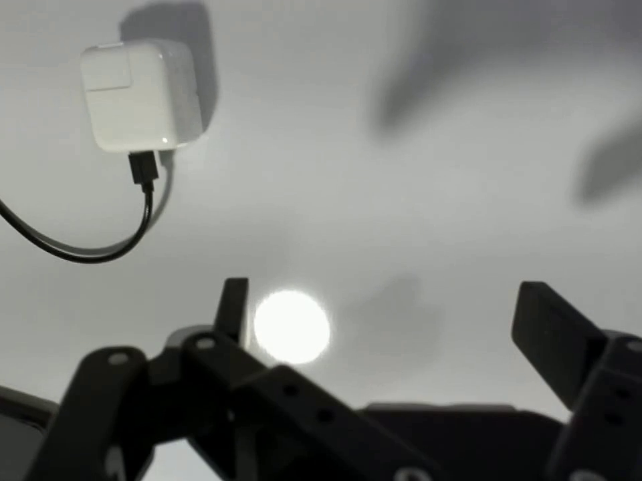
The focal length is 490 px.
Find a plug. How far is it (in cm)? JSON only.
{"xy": [138, 74], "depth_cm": 20.5}
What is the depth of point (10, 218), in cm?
29.1
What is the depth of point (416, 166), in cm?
20.9
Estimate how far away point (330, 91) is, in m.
0.210
